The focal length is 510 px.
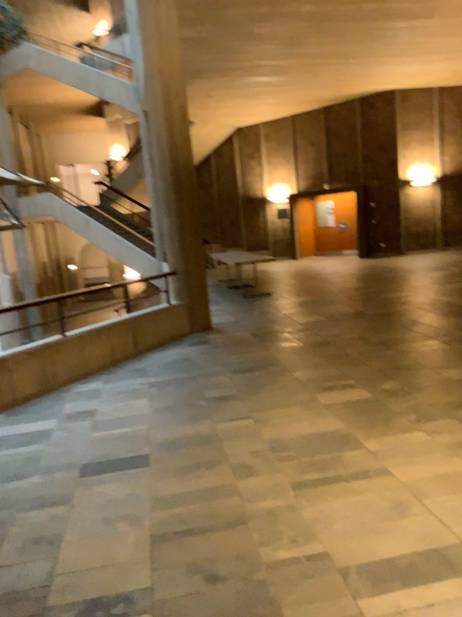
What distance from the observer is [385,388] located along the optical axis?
4258mm

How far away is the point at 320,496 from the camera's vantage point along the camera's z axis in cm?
277

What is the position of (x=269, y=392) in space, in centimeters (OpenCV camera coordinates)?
(33, 74, 441)

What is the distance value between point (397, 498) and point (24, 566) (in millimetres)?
1894

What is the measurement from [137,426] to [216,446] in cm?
80

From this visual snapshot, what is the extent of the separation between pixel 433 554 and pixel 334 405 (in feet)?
5.91

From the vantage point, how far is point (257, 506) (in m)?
2.73

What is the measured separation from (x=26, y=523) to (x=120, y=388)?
2.23 metres

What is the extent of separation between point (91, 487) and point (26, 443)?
3.30ft

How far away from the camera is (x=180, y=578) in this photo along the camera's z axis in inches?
88.3

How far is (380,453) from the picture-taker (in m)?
3.19

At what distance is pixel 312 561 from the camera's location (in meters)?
2.27

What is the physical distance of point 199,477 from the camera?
3.10 meters

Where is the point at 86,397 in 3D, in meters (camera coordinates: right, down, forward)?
(-1.37, 0.86, 4.82)

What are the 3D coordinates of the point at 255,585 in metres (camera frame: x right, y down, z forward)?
(0.10, 1.18, 2.15)

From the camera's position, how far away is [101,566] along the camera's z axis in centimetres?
238

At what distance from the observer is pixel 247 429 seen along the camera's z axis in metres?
3.73
